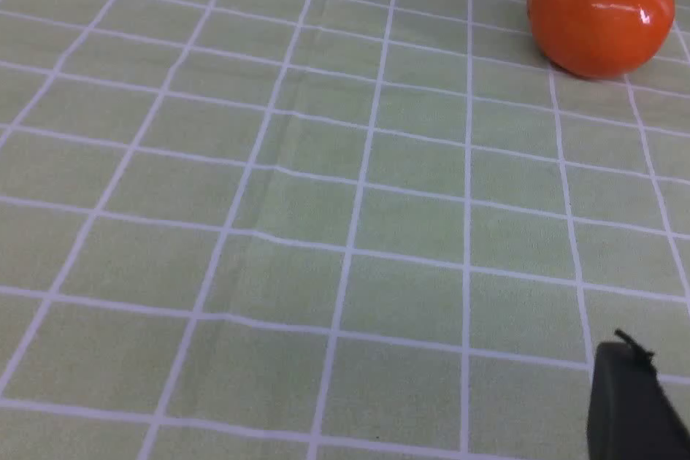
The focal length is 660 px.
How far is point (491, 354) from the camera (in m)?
0.239
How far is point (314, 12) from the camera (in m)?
0.382
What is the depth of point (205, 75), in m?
0.319
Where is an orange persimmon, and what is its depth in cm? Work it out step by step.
Pixel: (599, 12)
Endpoints: (528, 15), (675, 15)
Size in the image = 675 - 528 = 147 px
True size ≈ 7.7 cm
Distance = focal length · true size / size in the image = 660 · 7.7 / 147 = 34.6 cm
